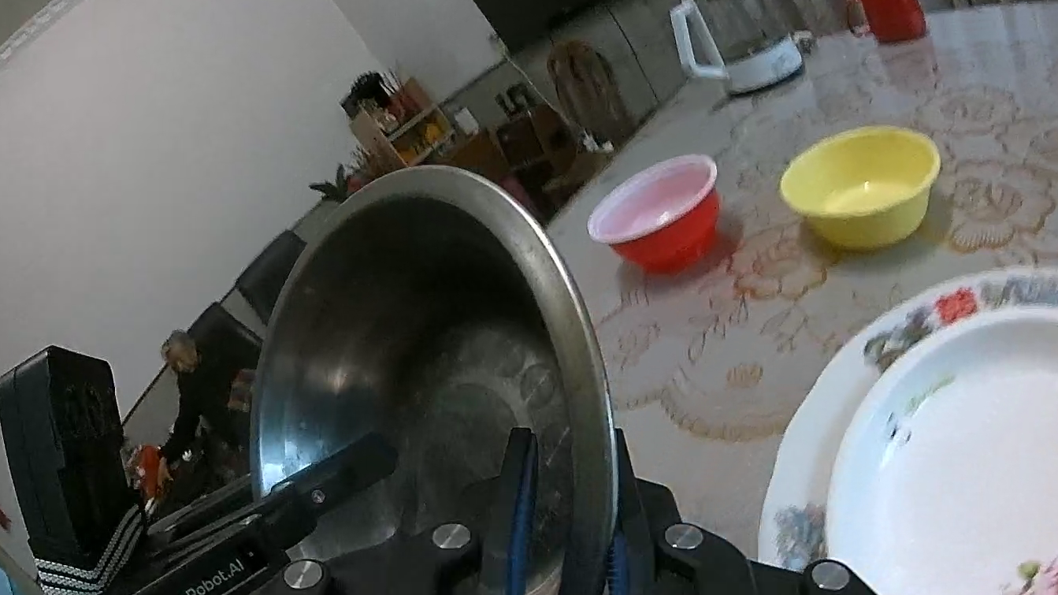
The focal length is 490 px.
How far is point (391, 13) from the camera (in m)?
2.593
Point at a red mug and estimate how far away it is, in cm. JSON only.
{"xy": [892, 9], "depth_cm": 43.6}
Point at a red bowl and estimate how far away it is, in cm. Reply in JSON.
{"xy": [655, 205], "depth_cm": 41.9}
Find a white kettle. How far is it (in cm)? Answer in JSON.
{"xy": [748, 49], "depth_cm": 55.6}
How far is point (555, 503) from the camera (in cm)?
13.1
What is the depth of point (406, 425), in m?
0.186
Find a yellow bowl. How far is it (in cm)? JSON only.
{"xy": [861, 187], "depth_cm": 30.3}
